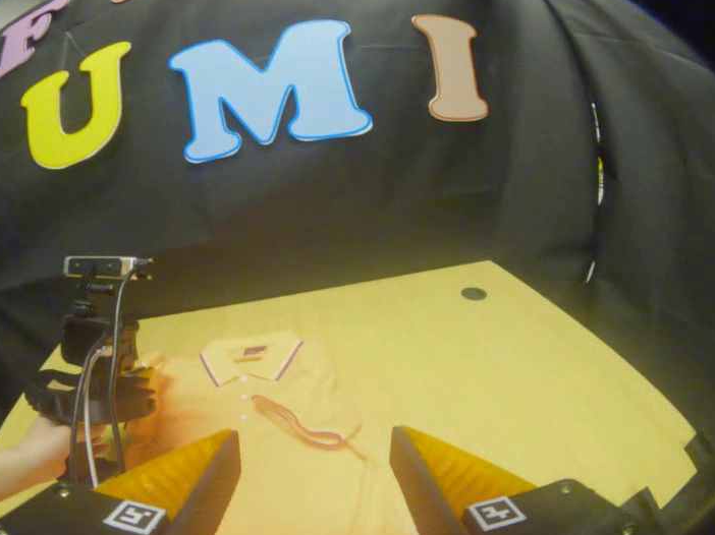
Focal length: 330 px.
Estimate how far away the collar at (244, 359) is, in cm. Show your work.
True span ≈ 15.6 cm
Endpoints: (204, 365), (296, 353)
Span in the image = √((296 - 204)² + (365 - 353)²) = 93 px
Depth = focal length × true span / span in the image = 330 × 15.6 / 93 = 55.4 cm
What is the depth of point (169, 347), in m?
0.584
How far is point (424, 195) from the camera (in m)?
0.617
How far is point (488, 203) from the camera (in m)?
0.644
